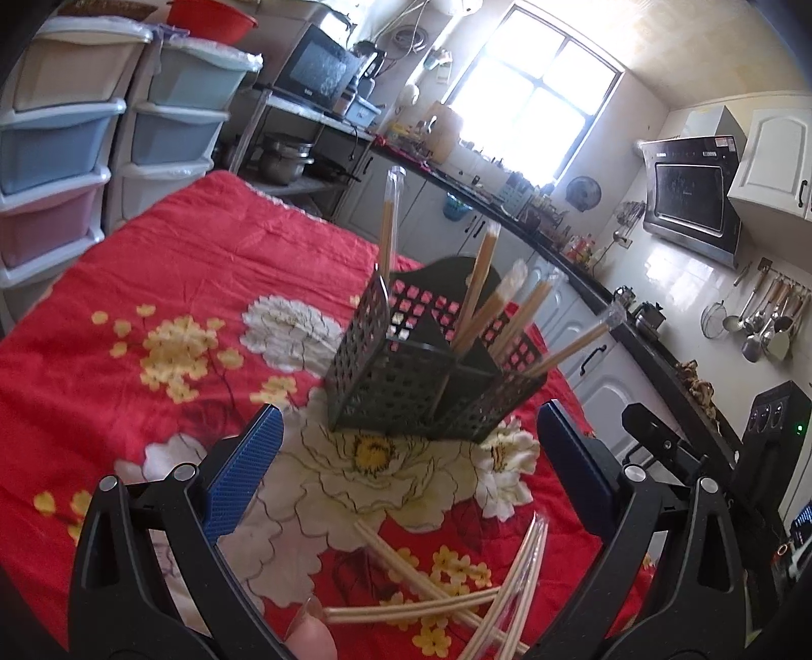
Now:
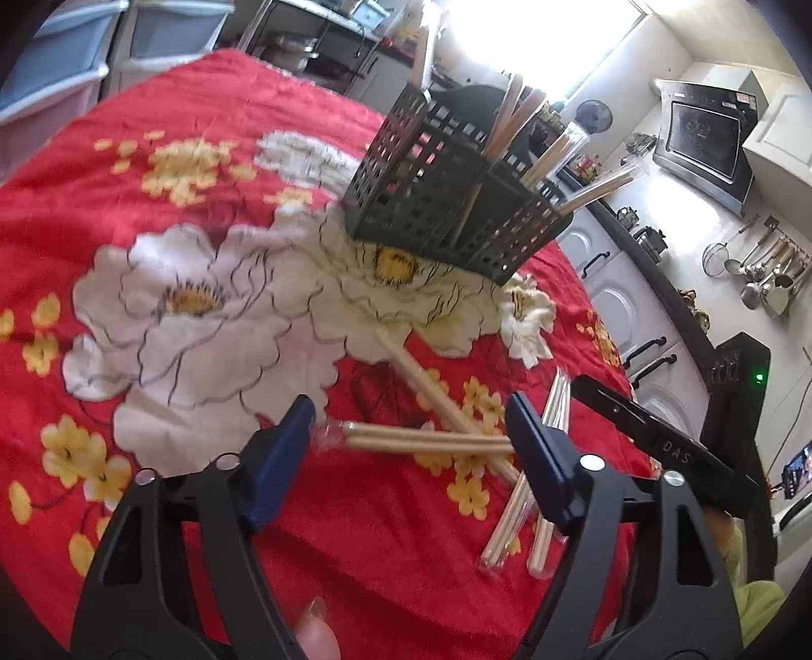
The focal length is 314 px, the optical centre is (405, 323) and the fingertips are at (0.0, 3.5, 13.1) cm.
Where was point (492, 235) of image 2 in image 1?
[466, 408]
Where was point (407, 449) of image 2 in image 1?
[377, 620]
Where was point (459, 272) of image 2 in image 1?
[435, 446]
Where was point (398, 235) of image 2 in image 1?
[376, 421]
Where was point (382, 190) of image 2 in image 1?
[356, 390]
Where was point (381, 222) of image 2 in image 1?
[359, 413]
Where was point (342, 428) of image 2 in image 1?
[324, 611]
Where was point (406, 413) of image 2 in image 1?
[378, 587]
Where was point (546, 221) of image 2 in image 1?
[520, 386]
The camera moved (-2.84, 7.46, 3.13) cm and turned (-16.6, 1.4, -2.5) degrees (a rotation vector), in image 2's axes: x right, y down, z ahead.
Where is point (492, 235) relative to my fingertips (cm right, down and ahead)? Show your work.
Match in image 1: (466, 408)
Lens distortion: too large to triangulate
Estimated depth ≈ 25.5 cm
Right of the camera ≈ 7.5 cm
Down from the camera ≈ -7.6 cm
From the fingertips = (right, down, depth) - fingertips = (7.5, -7.6, 25.5) - (0.0, 3.5, 13.1) = (7.5, -11.1, 12.4) cm
If I closed now, would that point be between the fingertips? no
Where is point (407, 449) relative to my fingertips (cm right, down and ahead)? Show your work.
Match in image 1: (377, 620)
Lens distortion: too large to triangulate
Estimated depth ≈ 13.3 cm
Right of the camera ≈ 0.1 cm
Down from the camera ≈ 5.6 cm
From the fingertips = (right, down, depth) - fingertips = (0.1, 5.6, 13.3) - (0.0, 3.5, 13.1) = (0.1, 2.1, 0.2) cm
If I closed now, would that point be between the fingertips? no
